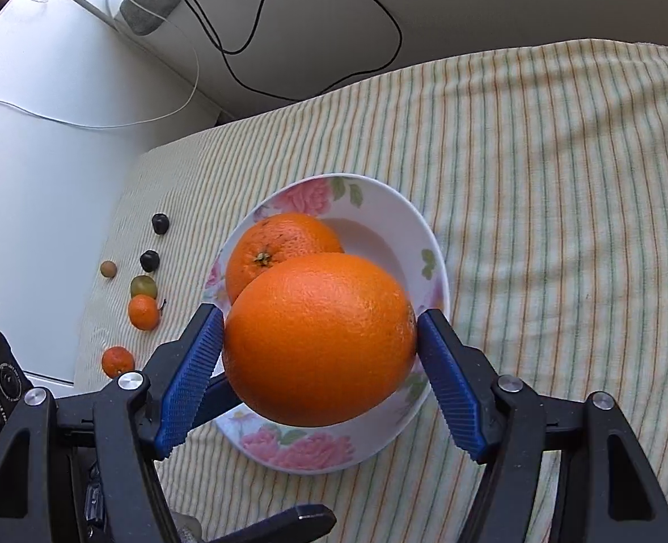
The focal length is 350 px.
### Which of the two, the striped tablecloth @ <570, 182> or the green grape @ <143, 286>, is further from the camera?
green grape

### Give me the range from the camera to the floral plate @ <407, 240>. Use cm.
17.4

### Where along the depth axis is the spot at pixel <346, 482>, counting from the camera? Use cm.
17.5

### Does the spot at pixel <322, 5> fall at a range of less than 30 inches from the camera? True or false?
True.

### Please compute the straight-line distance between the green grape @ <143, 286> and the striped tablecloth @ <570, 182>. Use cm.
38.7

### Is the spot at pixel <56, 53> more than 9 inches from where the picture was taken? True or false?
True.

